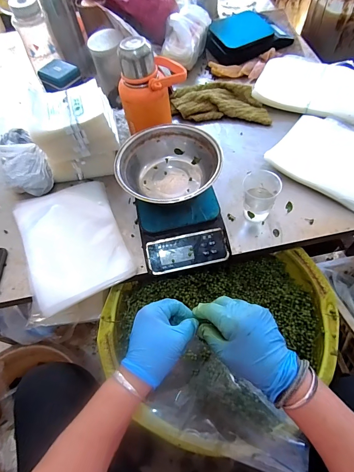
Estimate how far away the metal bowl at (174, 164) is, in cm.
56.0
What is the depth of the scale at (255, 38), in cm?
87.4
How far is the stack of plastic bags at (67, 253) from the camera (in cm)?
58.8
